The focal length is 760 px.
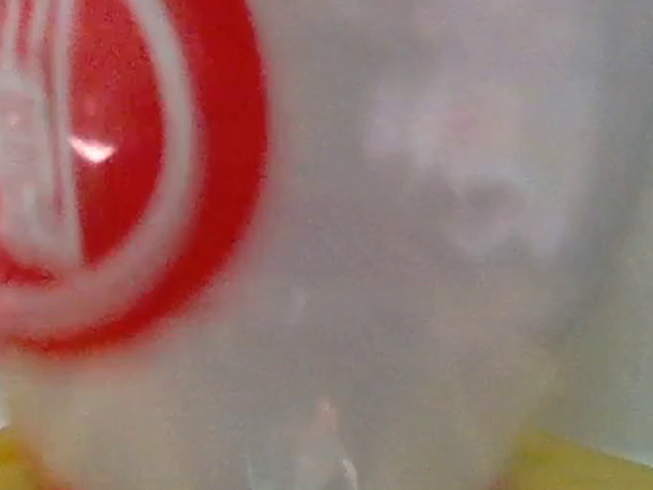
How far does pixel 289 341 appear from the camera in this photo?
0.092 metres

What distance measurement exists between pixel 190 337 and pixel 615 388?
0.051 metres

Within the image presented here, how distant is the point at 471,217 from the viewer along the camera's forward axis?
0.092m

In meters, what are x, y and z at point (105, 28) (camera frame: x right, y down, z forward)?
(-0.025, -0.024, 0.082)

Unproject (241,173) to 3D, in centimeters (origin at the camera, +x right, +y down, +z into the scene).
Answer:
(-1.0, -0.8, 8.6)

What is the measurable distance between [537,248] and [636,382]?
0.020 metres

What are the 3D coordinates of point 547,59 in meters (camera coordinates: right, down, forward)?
(0.023, -0.020, 0.082)

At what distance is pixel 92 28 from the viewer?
0.082 m

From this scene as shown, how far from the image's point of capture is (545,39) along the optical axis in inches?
3.19

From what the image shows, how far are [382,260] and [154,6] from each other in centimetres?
4.0

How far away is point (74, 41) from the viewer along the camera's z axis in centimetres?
8.3

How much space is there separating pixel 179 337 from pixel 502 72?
4.8cm

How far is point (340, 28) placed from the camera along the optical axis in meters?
0.082

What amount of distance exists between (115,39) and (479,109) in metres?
0.042

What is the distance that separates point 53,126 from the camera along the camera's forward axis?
8.8 centimetres

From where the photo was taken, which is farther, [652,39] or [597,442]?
[597,442]

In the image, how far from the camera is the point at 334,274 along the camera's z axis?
0.091m

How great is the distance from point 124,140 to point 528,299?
0.052m

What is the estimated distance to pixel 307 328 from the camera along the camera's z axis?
0.302 feet

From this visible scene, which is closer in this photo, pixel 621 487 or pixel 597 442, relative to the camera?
pixel 621 487
